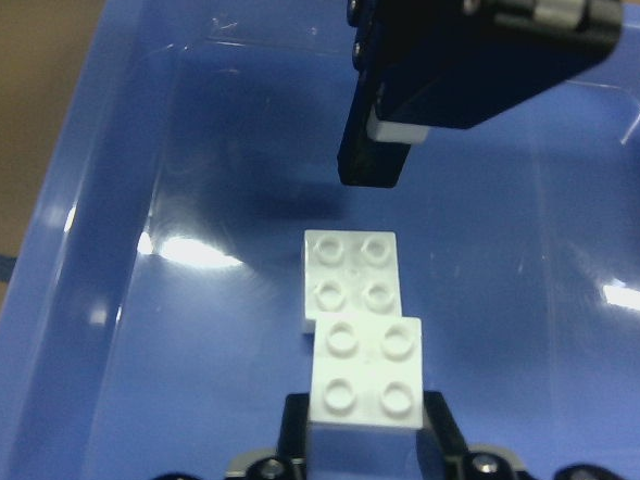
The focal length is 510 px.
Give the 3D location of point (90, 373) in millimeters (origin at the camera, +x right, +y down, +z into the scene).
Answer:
(-74, 43, 163)

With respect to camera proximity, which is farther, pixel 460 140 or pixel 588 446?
pixel 460 140

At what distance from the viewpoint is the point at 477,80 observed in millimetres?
101

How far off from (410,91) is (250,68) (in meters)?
0.130

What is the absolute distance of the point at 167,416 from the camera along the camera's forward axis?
0.539ft

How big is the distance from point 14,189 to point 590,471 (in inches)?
8.10

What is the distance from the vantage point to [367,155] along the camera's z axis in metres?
0.169

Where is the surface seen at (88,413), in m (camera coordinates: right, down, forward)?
(-0.073, 0.055, 0.161)

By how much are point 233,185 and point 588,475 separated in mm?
150

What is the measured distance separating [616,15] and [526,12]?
16 millimetres

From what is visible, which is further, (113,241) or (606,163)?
(606,163)

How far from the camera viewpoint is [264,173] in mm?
204

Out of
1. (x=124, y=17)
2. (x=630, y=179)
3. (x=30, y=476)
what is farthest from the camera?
(x=630, y=179)

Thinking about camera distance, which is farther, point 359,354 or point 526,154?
point 526,154

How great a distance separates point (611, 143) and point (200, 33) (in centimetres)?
19.1

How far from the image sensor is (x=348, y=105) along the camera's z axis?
0.222 metres

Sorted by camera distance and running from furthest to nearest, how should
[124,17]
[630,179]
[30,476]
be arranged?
[630,179], [124,17], [30,476]

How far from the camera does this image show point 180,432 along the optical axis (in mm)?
163

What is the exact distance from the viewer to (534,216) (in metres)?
0.207

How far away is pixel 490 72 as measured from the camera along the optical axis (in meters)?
0.097

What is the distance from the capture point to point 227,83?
0.725ft

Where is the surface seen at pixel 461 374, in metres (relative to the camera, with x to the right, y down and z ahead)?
(0.050, 0.048, 0.178)

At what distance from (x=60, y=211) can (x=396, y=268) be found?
0.108m
